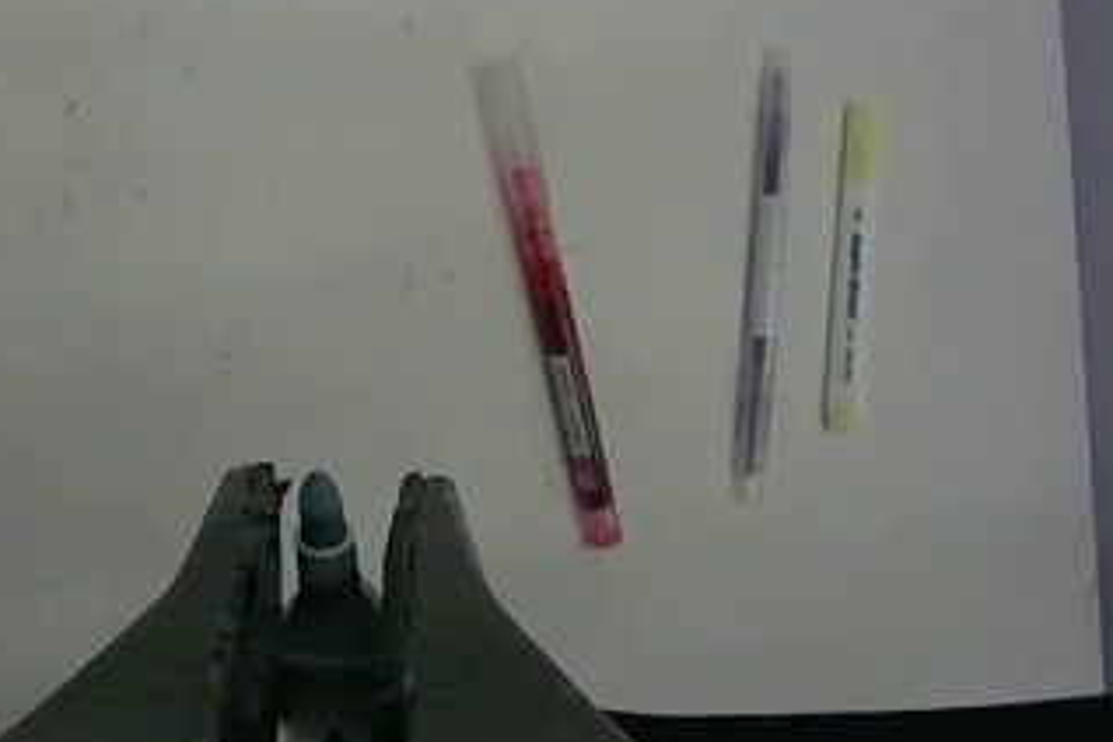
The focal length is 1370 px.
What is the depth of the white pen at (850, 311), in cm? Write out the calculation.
Actual span ≈ 12.5 cm
Edges: (842, 432), (864, 104)
Span in the image = √((864 − 842)² + (432 − 104)²) = 329 px
Depth = focal length × actual span ÷ span in the image = 1370 × 12.5 ÷ 329 = 52.1 cm
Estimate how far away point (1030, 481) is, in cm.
61.9
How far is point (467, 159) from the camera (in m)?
0.365
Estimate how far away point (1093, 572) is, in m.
0.673
